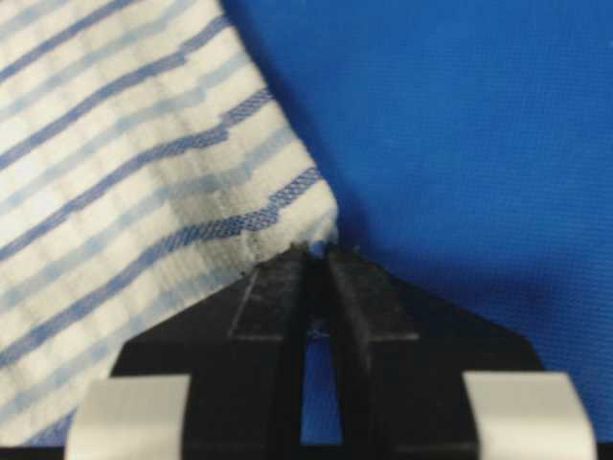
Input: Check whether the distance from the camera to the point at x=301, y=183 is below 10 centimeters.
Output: no
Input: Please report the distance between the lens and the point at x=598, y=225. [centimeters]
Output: The camera is 14.3 centimeters from the point at x=598, y=225.
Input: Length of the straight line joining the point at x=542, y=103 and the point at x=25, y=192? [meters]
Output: My estimate is 0.141 meters.
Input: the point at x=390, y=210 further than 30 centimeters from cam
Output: no
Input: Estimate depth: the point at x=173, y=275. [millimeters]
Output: The depth is 164 millimeters.
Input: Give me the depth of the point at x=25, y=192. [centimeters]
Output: Estimated at 17.6 centimeters.
